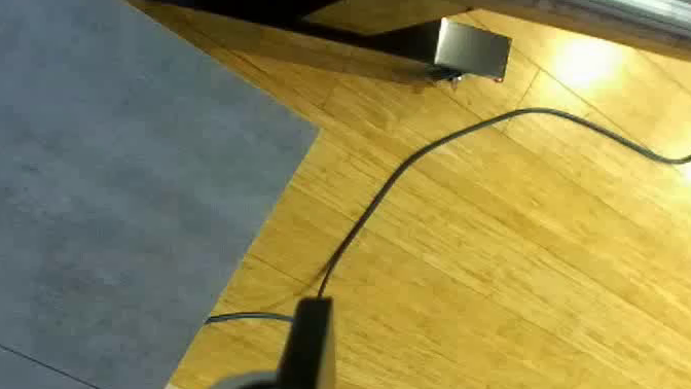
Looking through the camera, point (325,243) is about 1.47 metres away.
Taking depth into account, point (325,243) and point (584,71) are 0.65 metres apart.
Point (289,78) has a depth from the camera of 1.41 metres.
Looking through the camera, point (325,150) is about 1.45 metres away.
